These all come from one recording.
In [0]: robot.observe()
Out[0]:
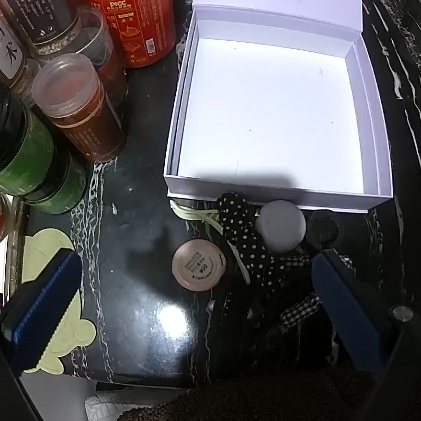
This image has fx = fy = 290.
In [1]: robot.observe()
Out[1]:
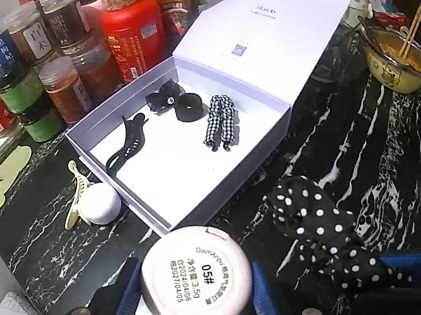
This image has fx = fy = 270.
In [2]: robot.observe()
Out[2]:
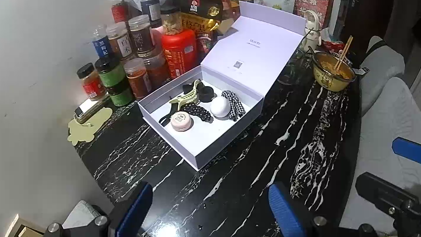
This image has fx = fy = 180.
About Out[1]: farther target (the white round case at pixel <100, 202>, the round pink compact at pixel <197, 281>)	The white round case
